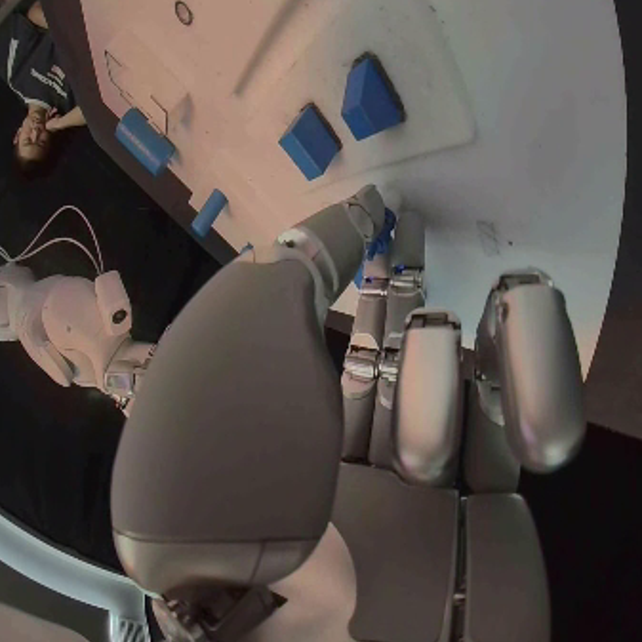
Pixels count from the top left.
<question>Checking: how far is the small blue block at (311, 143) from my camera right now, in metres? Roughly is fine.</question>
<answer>Roughly 0.10 m from the viewpoint.</answer>
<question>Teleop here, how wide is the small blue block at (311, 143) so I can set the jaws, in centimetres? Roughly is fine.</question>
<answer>Close to 2 cm.</answer>
